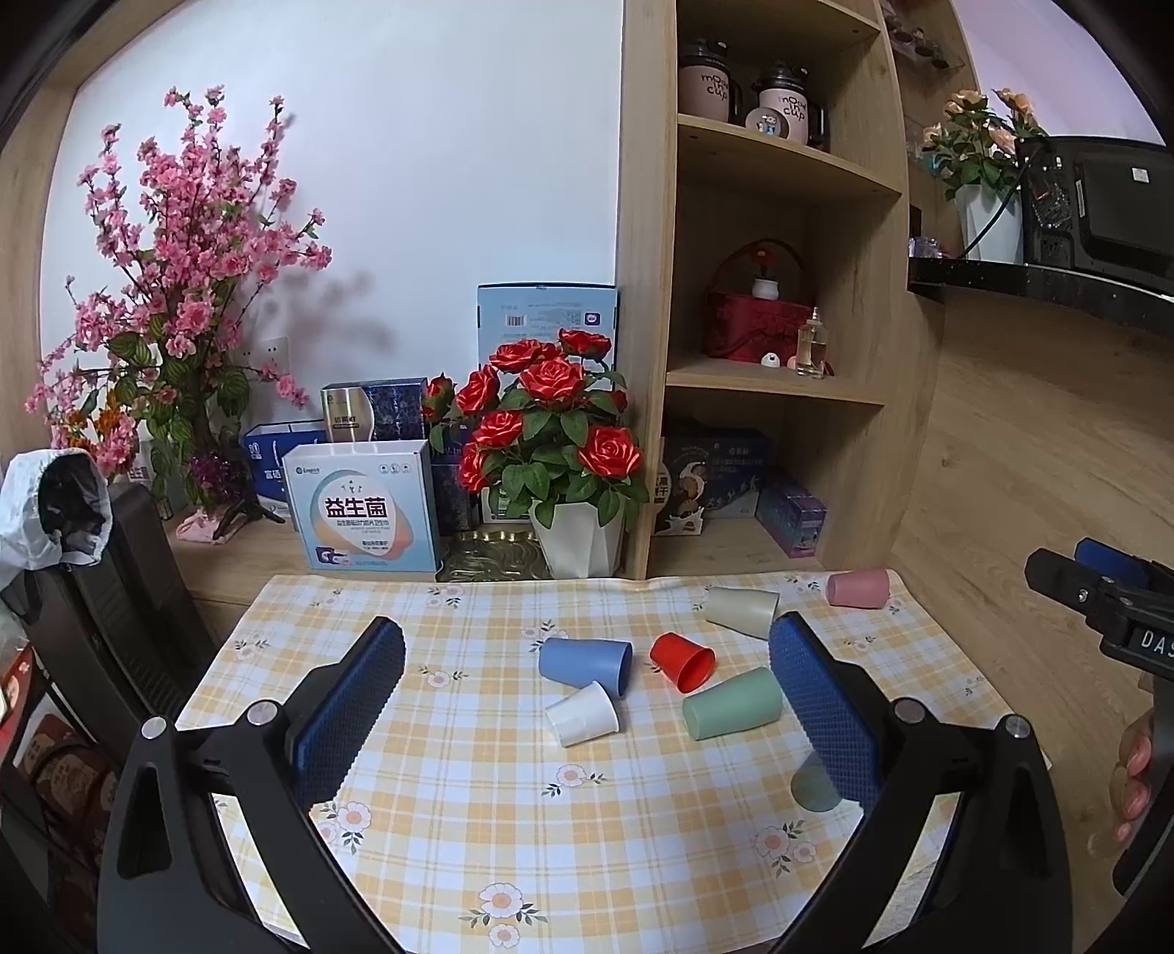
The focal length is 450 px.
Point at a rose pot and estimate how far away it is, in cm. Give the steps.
Pixel: (580, 548)
Edge pixels: (538, 540), (620, 540)
Size in the image = 620 - 538 = 82 px
Real size ≈ 13.4 cm
Depth = focal length · real size / size in the image = 450 · 13.4 / 82 = 73.5 cm
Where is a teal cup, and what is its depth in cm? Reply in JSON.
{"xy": [748, 700], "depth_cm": 44.9}
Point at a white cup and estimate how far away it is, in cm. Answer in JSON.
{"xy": [580, 717], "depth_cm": 44.4}
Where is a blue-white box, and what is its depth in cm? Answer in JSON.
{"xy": [360, 498], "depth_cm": 73.3}
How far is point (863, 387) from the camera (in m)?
0.687
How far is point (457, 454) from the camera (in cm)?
85.9
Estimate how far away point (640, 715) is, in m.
0.502
